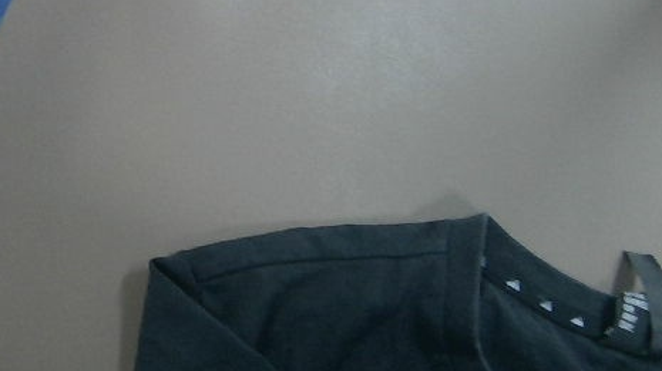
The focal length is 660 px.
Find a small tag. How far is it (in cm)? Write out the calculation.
Position in the image: (627, 334)
Edge pixels: (624, 351), (632, 293)
Size in pixels = √((632 - 624)² + (351 - 293)²) = 59 px
Real size ≈ 2.8 cm
Distance from the camera = focal length × real size / size in pixels = 660 × 2.8 / 59 = 31.3 cm
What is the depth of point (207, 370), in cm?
25.5
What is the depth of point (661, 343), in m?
0.32
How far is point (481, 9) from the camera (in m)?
0.35
